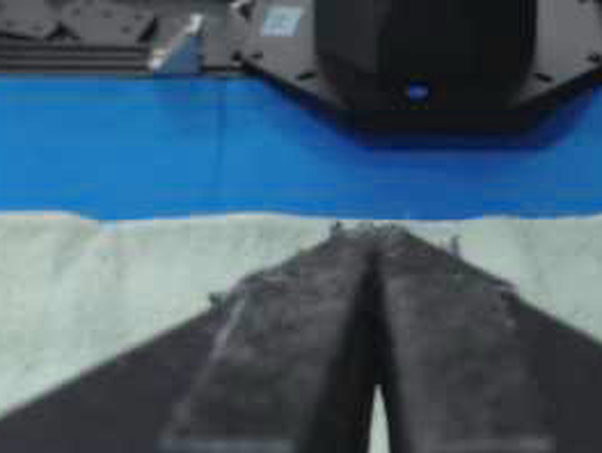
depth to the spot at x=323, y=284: 5.2 in.
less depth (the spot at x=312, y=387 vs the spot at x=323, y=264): The spot at x=312, y=387.
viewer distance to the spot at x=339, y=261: 5.5 in.
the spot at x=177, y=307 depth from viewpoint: 21.8 in.
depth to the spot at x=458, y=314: 4.7 in.
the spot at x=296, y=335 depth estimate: 4.6 in.
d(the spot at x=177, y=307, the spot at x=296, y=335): 17.4 in.
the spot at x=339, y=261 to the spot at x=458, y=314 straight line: 0.9 in.
